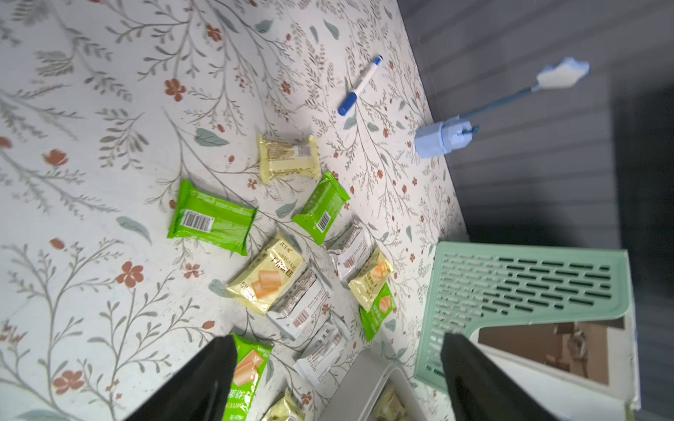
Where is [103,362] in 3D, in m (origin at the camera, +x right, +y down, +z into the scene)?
(-0.189, 0.115, 0.198)

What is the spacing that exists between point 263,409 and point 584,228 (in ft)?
2.199

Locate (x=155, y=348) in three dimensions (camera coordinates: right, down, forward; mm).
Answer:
(-163, 116, 220)

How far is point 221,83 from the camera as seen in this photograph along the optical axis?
0.266 meters

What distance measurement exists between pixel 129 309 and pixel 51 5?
0.762 feet

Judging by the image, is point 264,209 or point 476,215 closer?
point 264,209

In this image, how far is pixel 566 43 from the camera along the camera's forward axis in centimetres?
40.6

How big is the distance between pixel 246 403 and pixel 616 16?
0.687m

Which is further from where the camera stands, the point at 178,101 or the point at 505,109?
the point at 505,109

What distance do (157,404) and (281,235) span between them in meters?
0.224

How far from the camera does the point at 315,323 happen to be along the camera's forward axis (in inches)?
13.17

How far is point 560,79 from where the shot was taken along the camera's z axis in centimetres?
31.6

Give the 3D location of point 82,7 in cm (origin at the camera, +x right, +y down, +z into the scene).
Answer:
(-20.8, -15.5, 19.6)

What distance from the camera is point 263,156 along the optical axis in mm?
280

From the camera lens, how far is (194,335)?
240mm

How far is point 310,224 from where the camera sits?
1.052 feet

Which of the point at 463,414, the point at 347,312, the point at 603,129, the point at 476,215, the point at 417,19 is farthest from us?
the point at 476,215

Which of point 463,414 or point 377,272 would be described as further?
point 377,272

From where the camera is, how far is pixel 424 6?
501mm

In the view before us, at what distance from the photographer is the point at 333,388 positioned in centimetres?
35.0

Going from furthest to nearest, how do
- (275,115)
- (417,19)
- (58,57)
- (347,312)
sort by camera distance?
1. (417,19)
2. (347,312)
3. (275,115)
4. (58,57)

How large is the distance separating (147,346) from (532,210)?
2.344 ft

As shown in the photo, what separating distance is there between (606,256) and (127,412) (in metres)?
0.589
